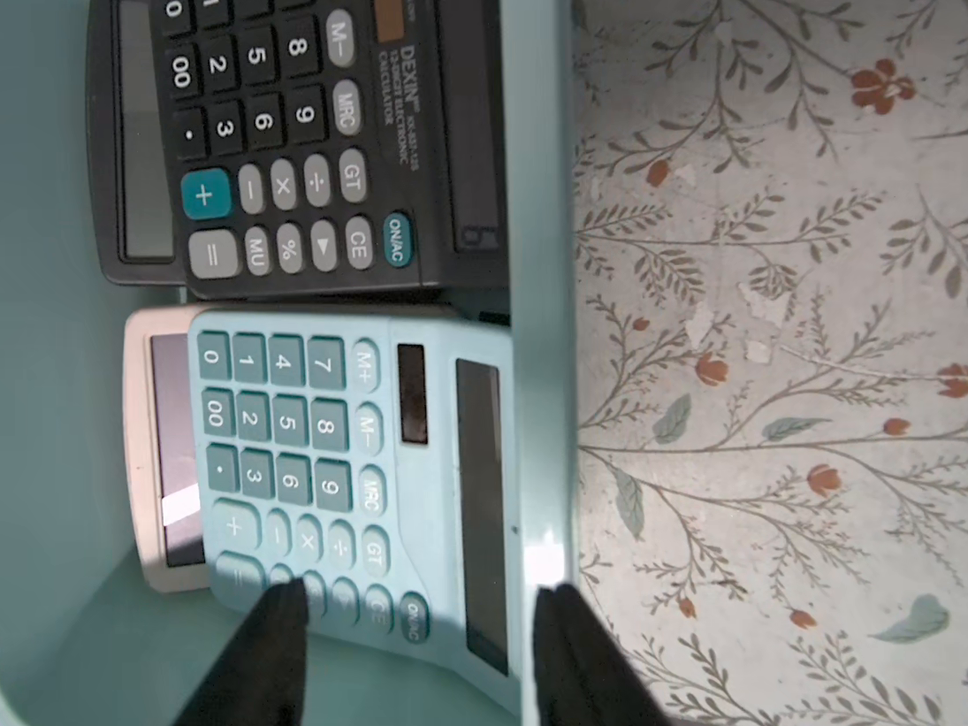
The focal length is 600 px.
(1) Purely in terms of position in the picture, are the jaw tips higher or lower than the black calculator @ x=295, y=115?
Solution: lower
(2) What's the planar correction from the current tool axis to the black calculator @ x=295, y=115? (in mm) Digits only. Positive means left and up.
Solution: [+49, +40]
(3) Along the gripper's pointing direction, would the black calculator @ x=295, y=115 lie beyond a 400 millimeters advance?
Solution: nope
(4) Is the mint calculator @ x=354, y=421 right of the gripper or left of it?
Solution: left
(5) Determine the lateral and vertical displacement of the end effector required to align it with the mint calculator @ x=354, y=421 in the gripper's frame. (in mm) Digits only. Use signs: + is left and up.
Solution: [+28, -55]
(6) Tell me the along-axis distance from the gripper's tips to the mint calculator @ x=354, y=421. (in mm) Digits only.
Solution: 112
